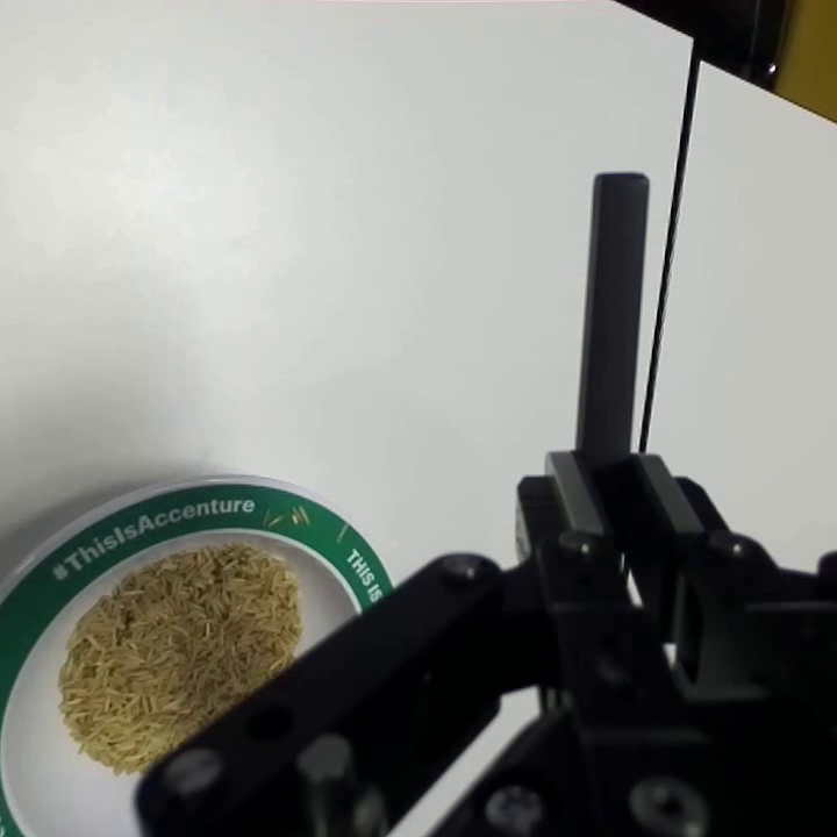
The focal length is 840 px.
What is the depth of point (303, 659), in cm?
10.1
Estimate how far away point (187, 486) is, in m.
0.28
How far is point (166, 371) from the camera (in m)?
0.32
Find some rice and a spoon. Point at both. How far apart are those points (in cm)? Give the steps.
Rice: pixel (178, 651), depth ≈ 32.1 cm
Spoon: pixel (613, 315), depth ≈ 16.0 cm
Gap across the image ≈ 17.5 cm
Depth gap = 32.1 − 16.0 = 16.1 cm
Total distance = √(gap across the image² + depth gap²) = √(17.5² + 16.1²) = 23.8 cm
